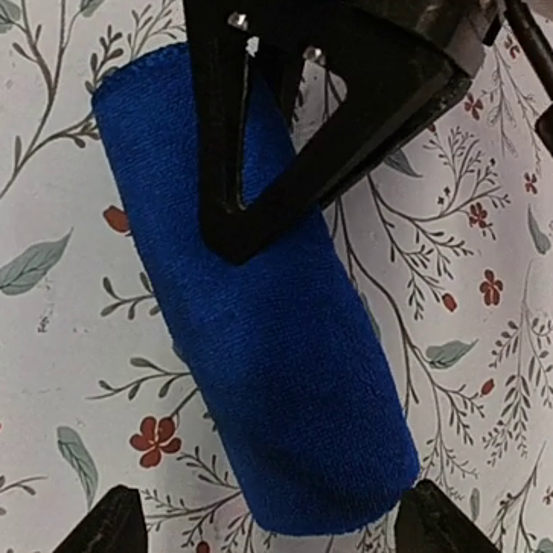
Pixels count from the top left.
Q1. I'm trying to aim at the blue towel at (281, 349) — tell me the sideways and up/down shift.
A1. 0.003 metres to the right, 0.006 metres up

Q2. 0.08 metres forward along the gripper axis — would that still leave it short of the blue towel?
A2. No

